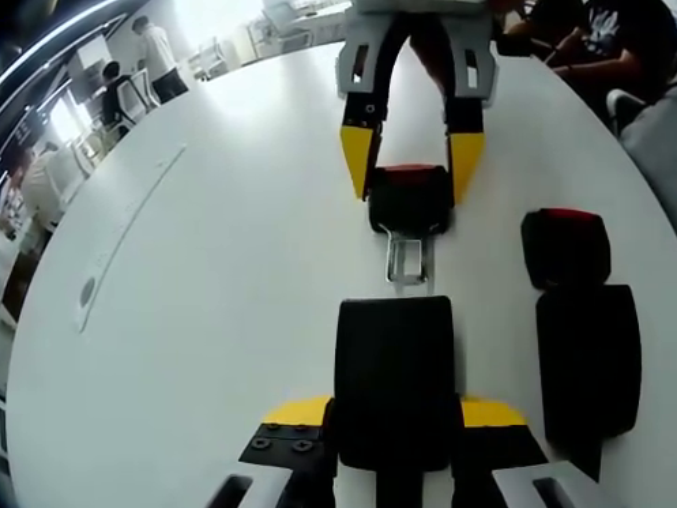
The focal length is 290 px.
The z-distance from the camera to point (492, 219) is 16.6 cm.
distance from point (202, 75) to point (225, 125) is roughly 418.4 cm
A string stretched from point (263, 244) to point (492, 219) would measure 15.8 cm.
